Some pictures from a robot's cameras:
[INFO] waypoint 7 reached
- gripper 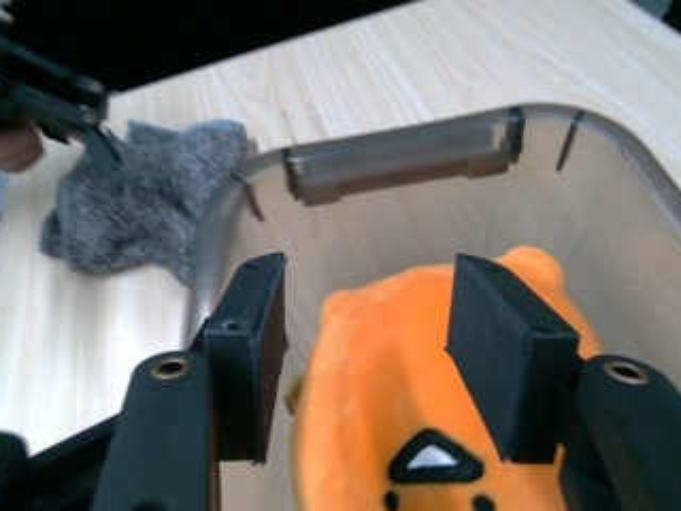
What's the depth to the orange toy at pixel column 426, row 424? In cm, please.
about 13.7 cm
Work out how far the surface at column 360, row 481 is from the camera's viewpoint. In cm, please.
about 13.4 cm
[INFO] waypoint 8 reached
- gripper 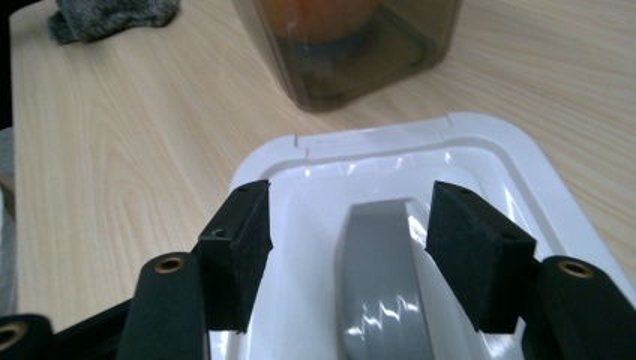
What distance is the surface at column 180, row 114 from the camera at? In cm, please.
about 25.8 cm
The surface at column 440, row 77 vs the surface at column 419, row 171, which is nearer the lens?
the surface at column 419, row 171
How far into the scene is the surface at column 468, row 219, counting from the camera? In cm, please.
about 7.9 cm
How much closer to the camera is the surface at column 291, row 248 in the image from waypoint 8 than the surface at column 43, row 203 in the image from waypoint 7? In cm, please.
22.2 cm
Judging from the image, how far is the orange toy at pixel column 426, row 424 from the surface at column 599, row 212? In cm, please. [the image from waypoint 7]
about 11.1 cm
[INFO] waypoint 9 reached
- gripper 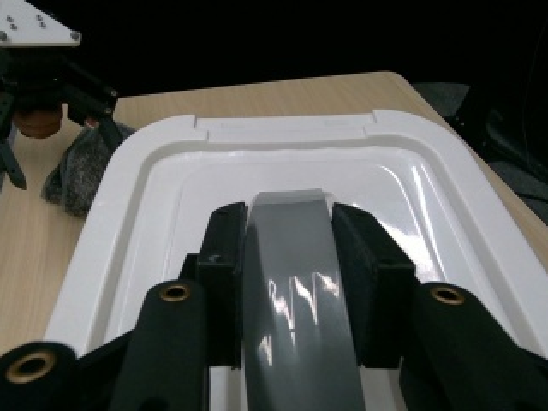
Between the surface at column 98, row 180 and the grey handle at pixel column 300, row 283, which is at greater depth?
the surface at column 98, row 180
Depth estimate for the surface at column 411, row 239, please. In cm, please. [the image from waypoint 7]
about 23.2 cm
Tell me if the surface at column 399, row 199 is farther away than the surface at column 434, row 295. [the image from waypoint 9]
yep
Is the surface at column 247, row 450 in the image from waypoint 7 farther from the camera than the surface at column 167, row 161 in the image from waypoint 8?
nope
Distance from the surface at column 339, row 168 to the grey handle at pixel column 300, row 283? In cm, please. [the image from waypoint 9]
about 10.6 cm
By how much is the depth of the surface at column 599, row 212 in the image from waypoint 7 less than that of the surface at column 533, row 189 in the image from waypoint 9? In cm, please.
133.3 cm
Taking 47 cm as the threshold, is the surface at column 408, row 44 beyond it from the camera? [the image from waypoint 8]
nope
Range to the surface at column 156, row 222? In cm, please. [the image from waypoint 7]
about 30.8 cm
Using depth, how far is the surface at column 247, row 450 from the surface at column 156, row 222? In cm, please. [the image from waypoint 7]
about 26.3 cm
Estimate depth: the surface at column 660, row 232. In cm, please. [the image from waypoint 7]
about 15.4 cm
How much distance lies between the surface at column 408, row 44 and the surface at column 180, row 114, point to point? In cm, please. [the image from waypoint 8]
about 17.8 cm
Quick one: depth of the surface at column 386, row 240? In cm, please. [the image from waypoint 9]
about 8.1 cm
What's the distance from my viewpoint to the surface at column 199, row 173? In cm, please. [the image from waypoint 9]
about 17.2 cm
